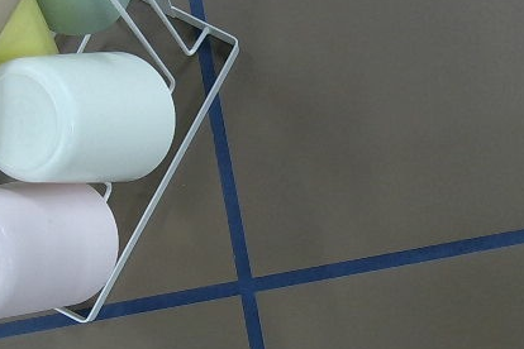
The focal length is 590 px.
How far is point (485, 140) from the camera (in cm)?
41.5
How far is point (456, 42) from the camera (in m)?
0.426
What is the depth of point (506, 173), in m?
0.412
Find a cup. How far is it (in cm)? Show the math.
Position in the image: (89, 116)
Endpoints: (75, 55), (75, 181)
Span in the image = 181 - 55 = 126 px
True span: about 6.2 cm
Distance from the camera = focal length * true span / span in the image = 590 * 6.2 / 126 = 29.0 cm
